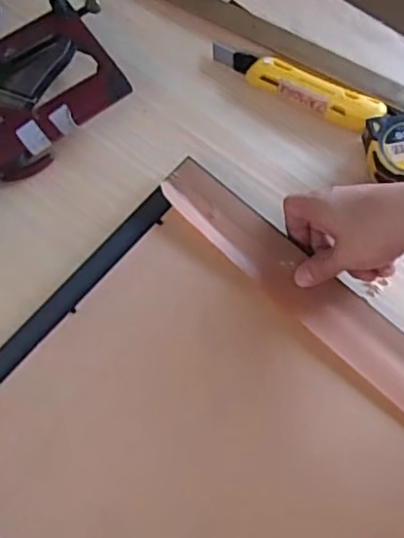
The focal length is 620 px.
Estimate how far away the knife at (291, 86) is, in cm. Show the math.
Edges: (212, 45), (382, 116)
Actual size across the line of sight ≈ 17.0 cm
Size in pixels = √((382 − 212)² + (116 − 45)²) = 184 px
Distance from the camera = focal length × actual size / size in pixels = 620 × 17.0 / 184 = 57.3 cm
